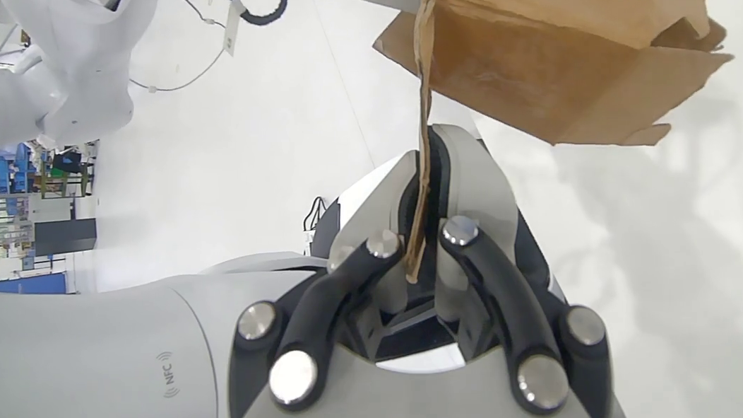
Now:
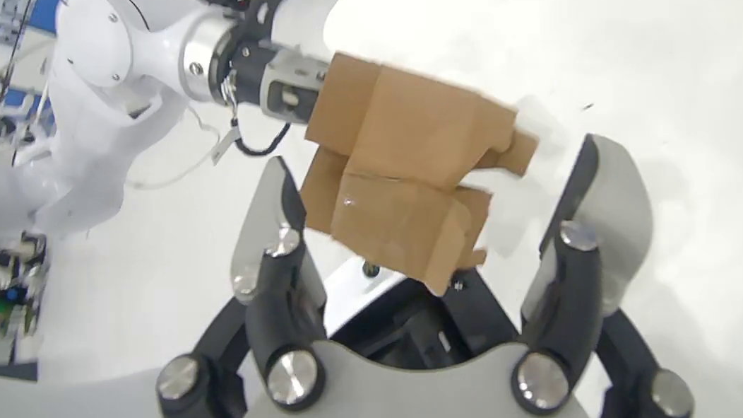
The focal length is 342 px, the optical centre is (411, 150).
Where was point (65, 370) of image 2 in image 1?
[121, 230]
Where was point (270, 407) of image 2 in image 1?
on the gripper
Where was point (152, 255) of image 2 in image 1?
[192, 136]
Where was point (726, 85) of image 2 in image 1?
out of view
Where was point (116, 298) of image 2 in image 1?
[163, 171]
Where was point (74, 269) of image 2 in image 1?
[123, 142]
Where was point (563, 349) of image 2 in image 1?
on the gripper
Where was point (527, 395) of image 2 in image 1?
on the gripper
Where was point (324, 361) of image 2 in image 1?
on the gripper
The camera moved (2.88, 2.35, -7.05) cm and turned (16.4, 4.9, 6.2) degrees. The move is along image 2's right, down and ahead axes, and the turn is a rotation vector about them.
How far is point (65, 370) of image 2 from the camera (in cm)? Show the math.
In image 1: (121, 230)
Lens distortion: too large to triangulate
Estimated depth ≈ 314.2 cm
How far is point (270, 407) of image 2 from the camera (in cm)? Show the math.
In image 1: it moves with the camera, so can't triangulate
Estimated depth ≈ 5.6 cm
